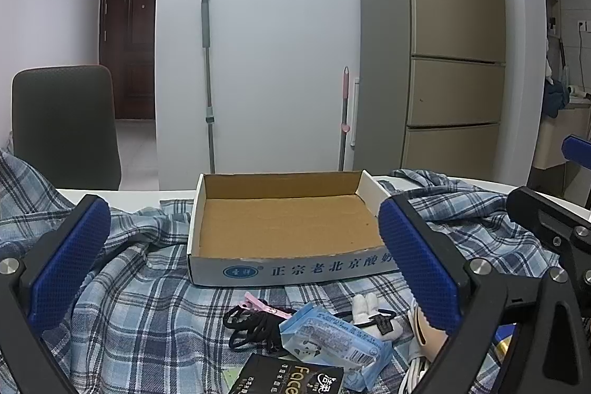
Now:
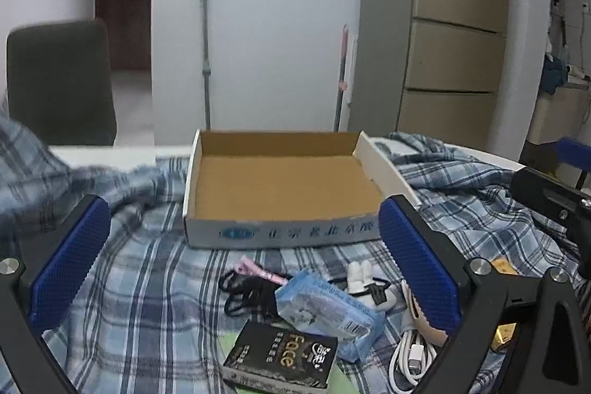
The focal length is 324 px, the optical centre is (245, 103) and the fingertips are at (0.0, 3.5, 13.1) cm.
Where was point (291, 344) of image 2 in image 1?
[296, 374]
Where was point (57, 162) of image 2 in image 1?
[62, 201]
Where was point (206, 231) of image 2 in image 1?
[210, 269]
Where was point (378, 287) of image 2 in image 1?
[383, 318]
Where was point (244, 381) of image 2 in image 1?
out of view
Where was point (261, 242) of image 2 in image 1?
[265, 280]
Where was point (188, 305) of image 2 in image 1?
[192, 340]
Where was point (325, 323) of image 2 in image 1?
[330, 354]
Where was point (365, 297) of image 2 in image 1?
[371, 327]
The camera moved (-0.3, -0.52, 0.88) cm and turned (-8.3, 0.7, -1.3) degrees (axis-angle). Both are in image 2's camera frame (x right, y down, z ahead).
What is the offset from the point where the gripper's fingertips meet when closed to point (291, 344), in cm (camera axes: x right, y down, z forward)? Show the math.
Same point in image 1: (296, 374)
Lens distortion: too large to triangulate
Estimated depth: about 16.2 cm
Right of the camera: about 3.0 cm
Down from the camera: about 15.3 cm
From the fingertips = (right, down, depth) - fingertips = (3.0, 15.3, 16.2) - (0.0, 3.5, 13.1) = (3.0, 11.8, 3.1) cm
Between the fingers? no
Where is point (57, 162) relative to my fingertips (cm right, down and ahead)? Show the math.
Same point in image 1: (62, 201)
Lens distortion: too large to triangulate
Estimated depth: about 29.5 cm
Right of the camera: about -19.8 cm
Down from the camera: about 6.3 cm
From the fingertips = (right, down, depth) - fingertips = (-19.8, 6.3, 29.5) - (0.0, 3.5, 13.1) = (-19.8, 2.8, 16.4) cm
Between the fingers? no
